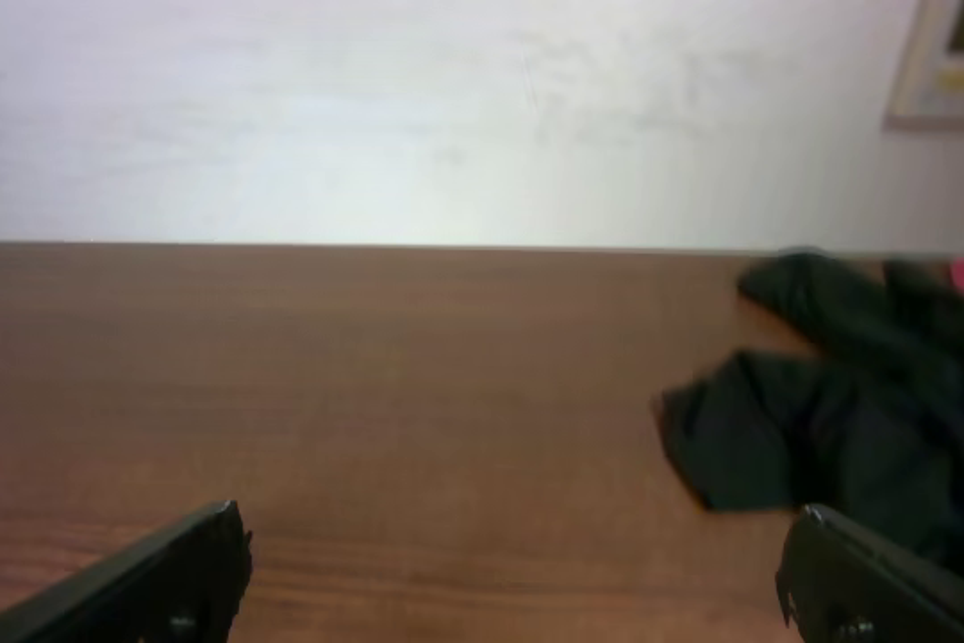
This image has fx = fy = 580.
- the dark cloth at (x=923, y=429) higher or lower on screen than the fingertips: Higher
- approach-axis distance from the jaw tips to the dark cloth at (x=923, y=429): 21 centimeters
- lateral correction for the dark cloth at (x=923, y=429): Right
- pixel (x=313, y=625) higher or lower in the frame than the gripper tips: Lower
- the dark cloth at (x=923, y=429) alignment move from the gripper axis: Right by 23 centimeters, then down by 12 centimeters
